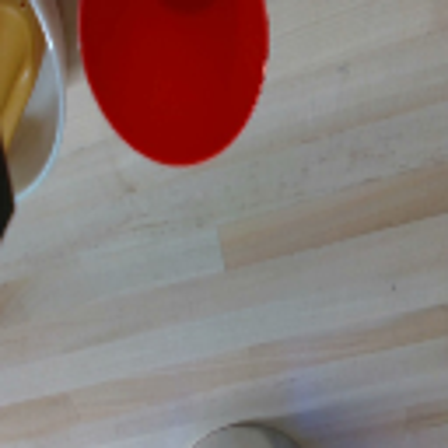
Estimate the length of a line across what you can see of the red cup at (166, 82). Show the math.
Actual span ≈ 7.3 cm
Opposite edges: (89, 82), (260, 82)
Span in the image = 260 - 89 = 171 px
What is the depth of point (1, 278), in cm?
34.1
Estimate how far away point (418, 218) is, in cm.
32.0
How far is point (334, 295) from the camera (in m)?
0.357
